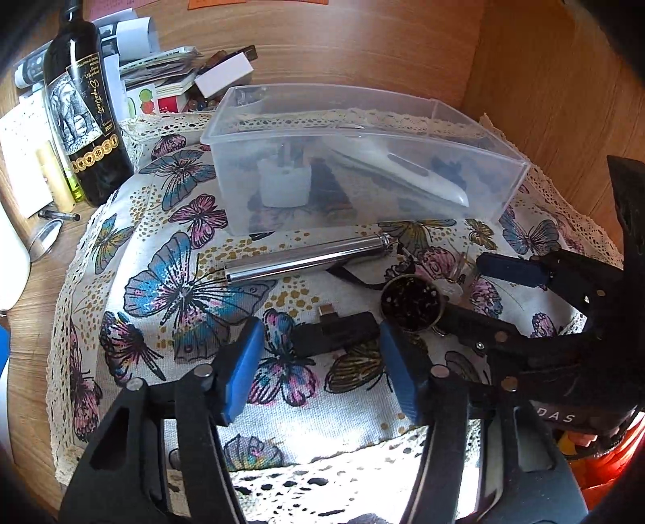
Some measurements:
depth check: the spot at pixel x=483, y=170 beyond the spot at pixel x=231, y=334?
yes

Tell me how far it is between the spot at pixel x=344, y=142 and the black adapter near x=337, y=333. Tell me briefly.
Roughly 9.9 cm.

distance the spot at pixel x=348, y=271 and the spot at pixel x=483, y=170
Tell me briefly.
It comes to 13.3 cm.

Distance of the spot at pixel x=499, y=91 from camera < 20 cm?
no

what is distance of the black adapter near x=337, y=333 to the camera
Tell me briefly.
12.0 cm, roughly.

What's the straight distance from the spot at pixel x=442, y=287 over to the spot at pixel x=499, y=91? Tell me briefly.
They're about 43.9 cm apart.

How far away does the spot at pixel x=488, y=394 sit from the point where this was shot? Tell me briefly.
Its depth is about 6.1 cm.

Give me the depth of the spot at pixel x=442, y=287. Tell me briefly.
Depth: 14.7 cm.

